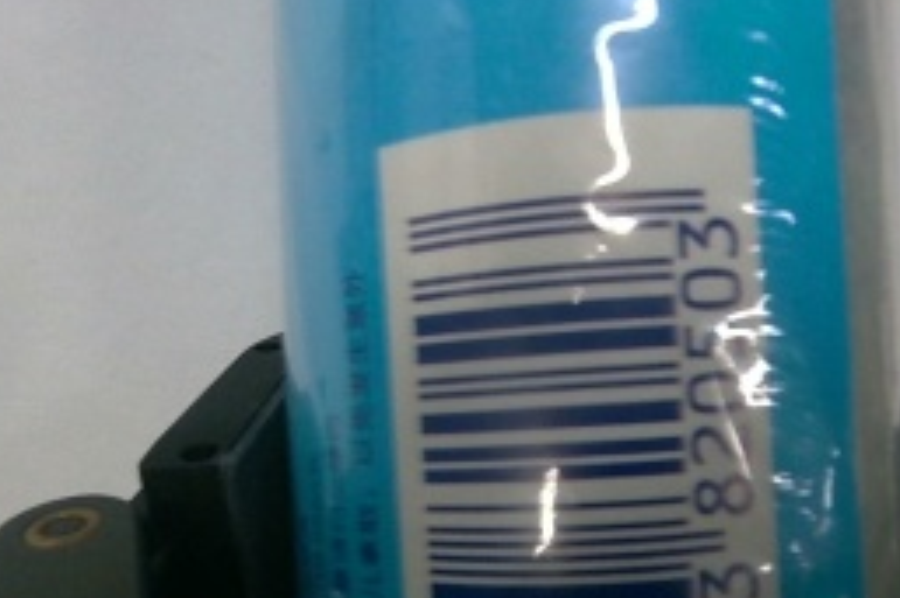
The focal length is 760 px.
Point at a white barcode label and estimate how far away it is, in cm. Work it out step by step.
Location: (579, 305)
Edge pixels: (401, 475), (768, 459)
Apparent size = √((768 − 401)² + (475 − 459)²) = 367 px
True size ≈ 3.1 cm
Depth = focal length × true size ÷ apparent size = 760 × 3.1 ÷ 367 = 6.4 cm
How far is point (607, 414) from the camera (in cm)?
6.2
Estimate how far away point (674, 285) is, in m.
0.063
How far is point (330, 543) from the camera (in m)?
0.073
